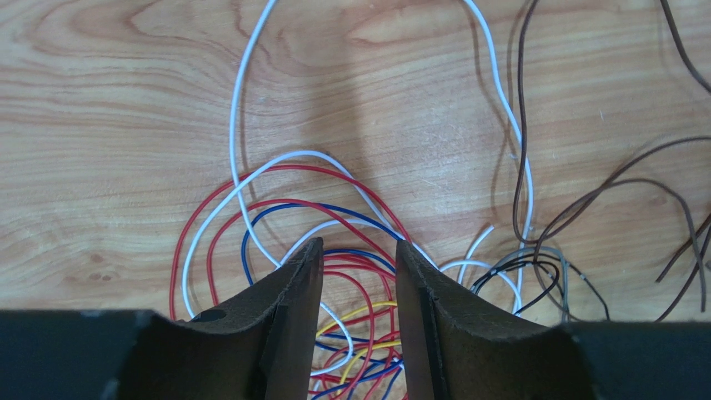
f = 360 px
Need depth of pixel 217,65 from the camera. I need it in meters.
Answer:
I'd estimate 0.143 m.
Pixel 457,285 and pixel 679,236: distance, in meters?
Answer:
~0.166 m
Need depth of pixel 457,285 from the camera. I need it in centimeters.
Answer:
Roughly 9.6 cm.
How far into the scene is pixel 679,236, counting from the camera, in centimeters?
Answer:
Roughly 18.6 cm from the viewpoint.
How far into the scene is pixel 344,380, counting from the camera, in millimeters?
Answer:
Maybe 210 mm.
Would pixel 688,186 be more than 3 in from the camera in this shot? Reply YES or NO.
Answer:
YES
